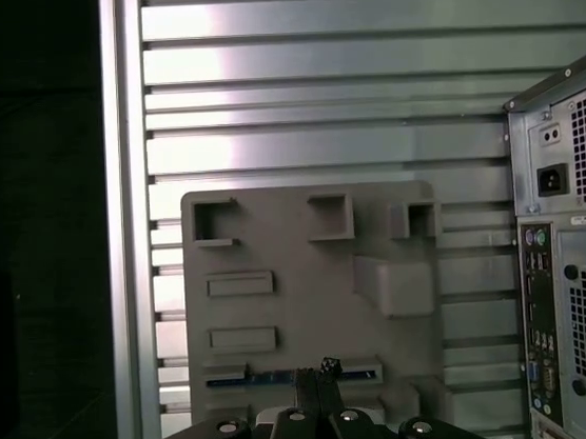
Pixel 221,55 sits 370 millimetres from the camera.
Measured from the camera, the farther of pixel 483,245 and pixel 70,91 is pixel 70,91.
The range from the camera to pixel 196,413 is 347 millimetres.
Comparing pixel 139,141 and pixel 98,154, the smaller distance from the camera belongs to pixel 139,141.
